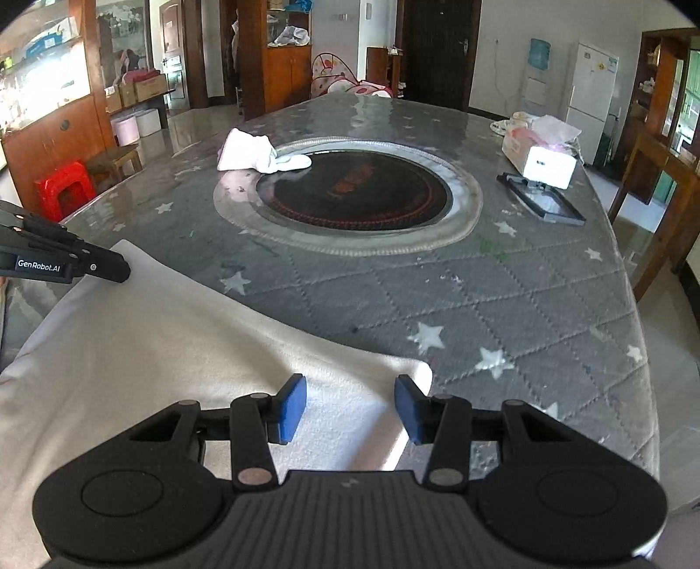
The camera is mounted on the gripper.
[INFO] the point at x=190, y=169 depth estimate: 40.2 centimeters
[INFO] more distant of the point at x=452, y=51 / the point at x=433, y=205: The point at x=452, y=51
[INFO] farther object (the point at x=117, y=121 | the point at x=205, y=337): The point at x=117, y=121
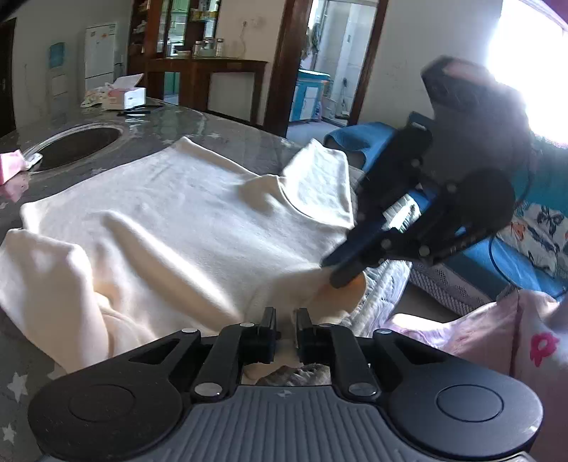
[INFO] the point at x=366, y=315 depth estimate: 20.1 centimeters
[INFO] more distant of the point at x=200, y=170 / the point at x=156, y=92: The point at x=156, y=92
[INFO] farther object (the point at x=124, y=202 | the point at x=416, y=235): The point at x=124, y=202
